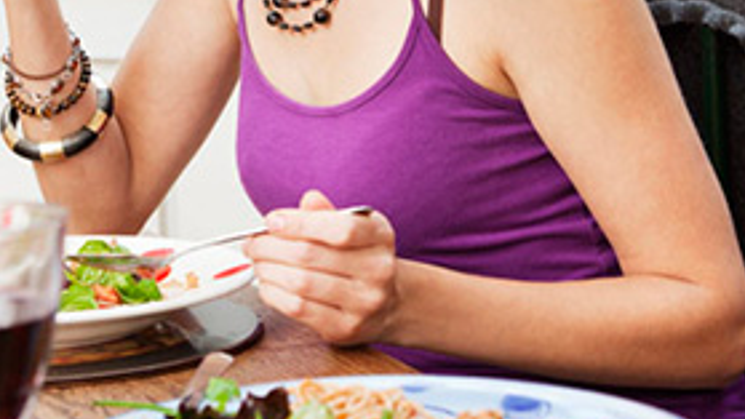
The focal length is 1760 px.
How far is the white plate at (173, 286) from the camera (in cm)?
125.4
